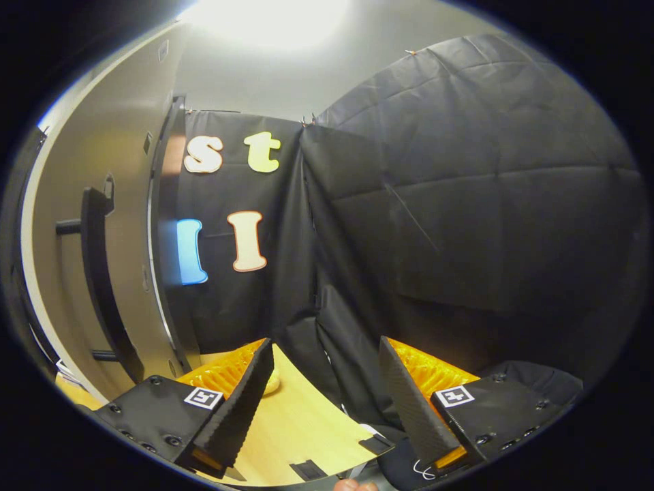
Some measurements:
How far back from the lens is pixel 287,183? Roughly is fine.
About 113 cm.
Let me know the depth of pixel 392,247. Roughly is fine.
About 67 cm.
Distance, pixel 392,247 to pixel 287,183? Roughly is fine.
About 73 cm.
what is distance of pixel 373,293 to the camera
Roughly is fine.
About 78 cm.
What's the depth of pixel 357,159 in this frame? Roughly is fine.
About 77 cm.
